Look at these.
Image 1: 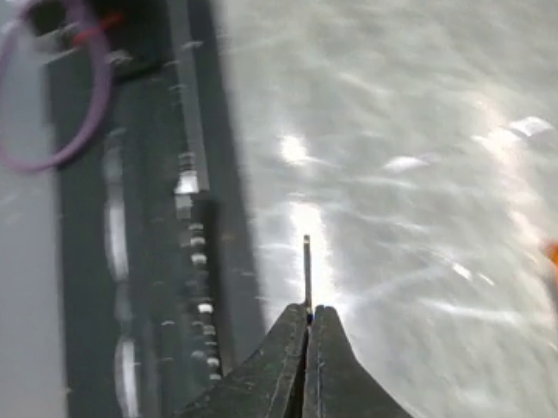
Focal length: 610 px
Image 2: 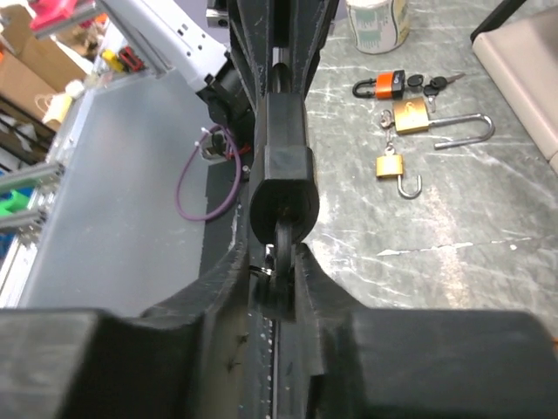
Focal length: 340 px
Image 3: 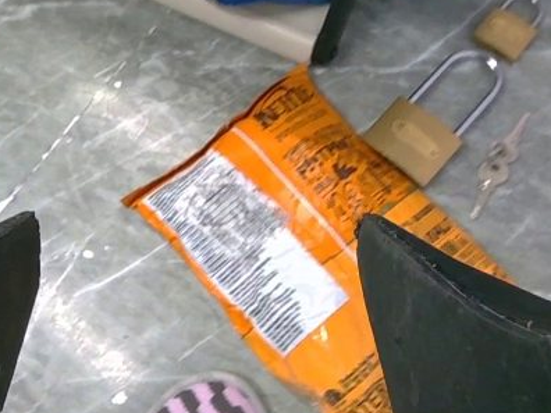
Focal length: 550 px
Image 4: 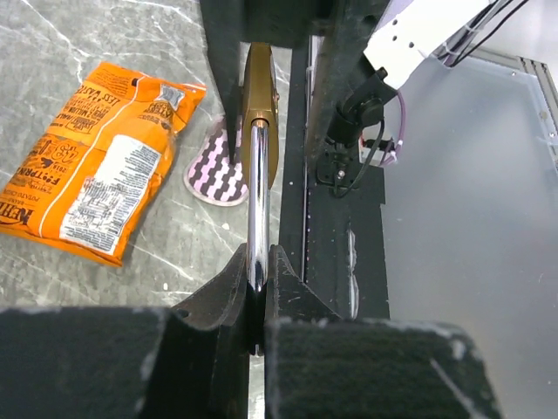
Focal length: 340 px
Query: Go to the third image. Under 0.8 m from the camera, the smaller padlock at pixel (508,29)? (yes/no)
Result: Yes
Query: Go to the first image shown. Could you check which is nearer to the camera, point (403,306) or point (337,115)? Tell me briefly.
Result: Looks like point (403,306).
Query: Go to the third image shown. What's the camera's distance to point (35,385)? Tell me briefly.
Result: Estimated at 0.397 m.
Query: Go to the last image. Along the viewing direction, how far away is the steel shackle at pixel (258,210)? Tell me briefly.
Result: The depth is 0.118 m.
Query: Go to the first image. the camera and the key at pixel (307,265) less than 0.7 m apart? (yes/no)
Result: Yes
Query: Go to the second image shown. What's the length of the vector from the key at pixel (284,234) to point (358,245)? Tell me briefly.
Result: About 0.337 m.
